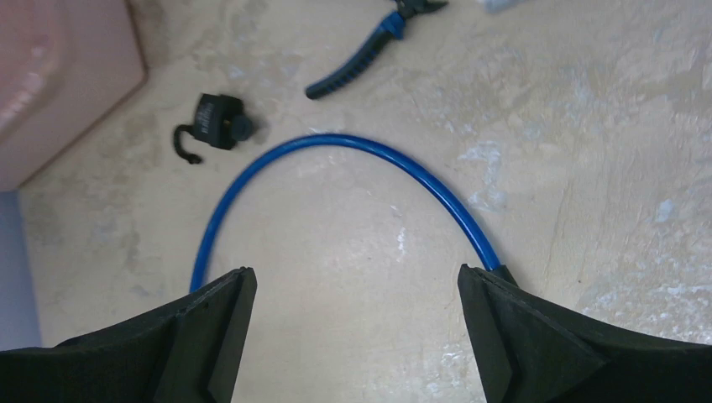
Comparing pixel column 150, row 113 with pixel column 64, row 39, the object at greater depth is pixel column 150, row 113.
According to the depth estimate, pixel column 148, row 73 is 18.6 inches from the camera.
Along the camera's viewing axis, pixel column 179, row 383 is 3.4 inches out.
